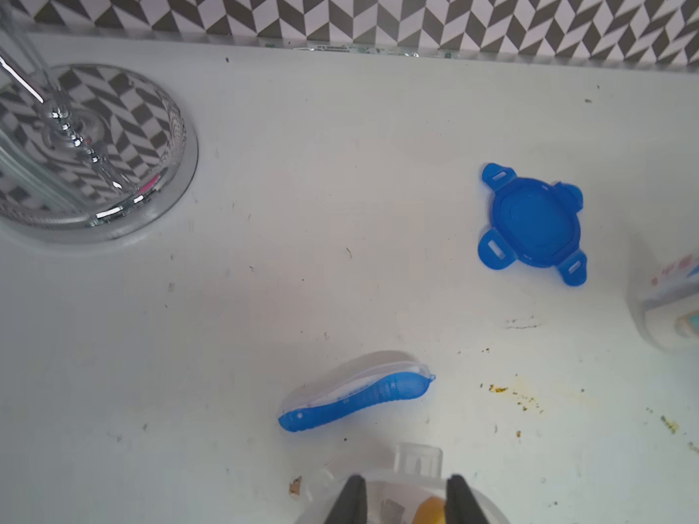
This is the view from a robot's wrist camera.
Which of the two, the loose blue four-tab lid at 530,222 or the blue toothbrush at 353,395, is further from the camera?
the loose blue four-tab lid

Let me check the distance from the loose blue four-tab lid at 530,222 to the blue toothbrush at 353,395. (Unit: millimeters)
Close to 212 mm.

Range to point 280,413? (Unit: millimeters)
I'd estimate 230 mm.

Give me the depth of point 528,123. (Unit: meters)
I'd say 0.352 m.

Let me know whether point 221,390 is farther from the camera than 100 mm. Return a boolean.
true

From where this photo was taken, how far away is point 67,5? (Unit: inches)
Looks like 14.6 in.

